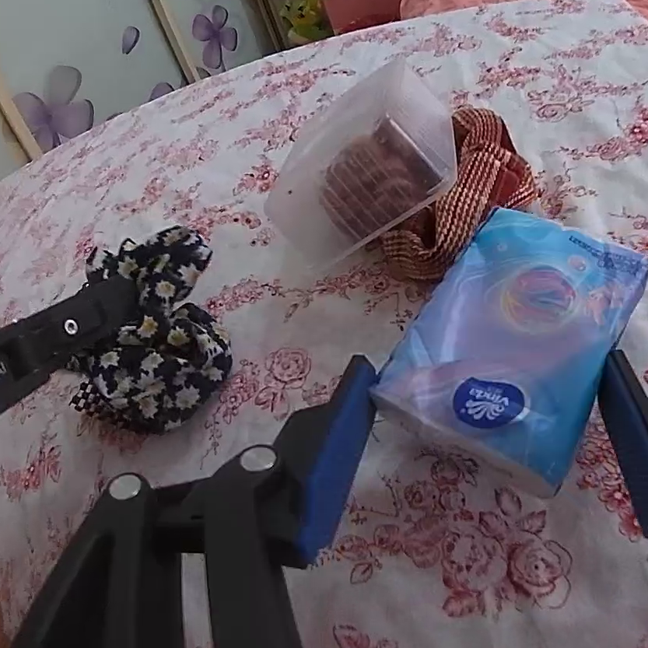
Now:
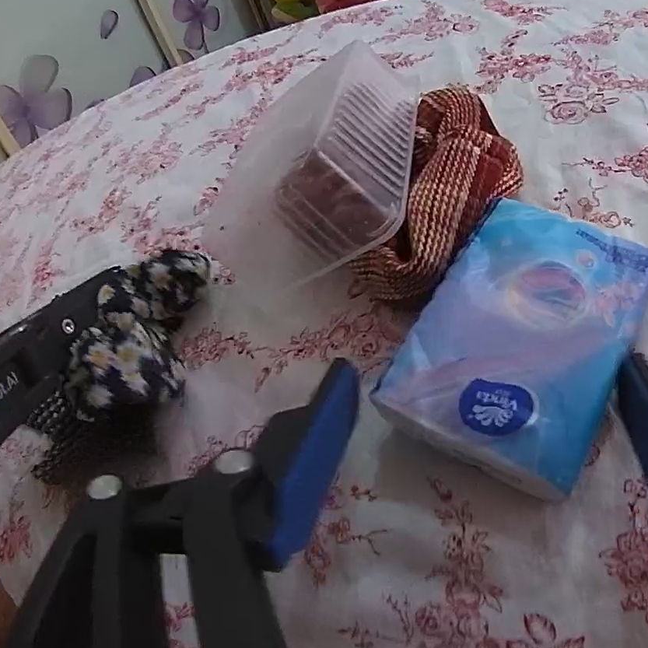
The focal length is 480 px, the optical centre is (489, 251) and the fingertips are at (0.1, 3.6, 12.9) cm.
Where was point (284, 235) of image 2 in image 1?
[322, 213]
